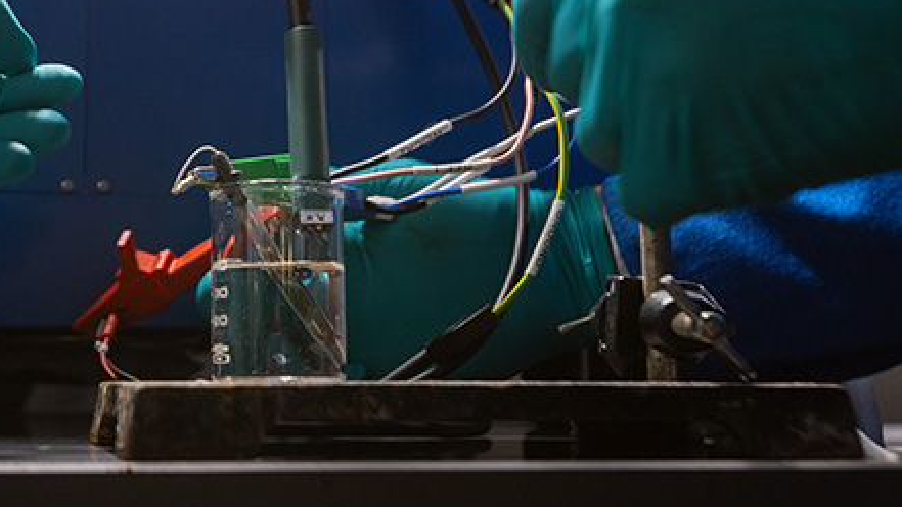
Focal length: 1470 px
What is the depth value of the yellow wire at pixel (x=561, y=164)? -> 49.4cm
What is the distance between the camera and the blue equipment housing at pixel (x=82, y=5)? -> 65.6cm
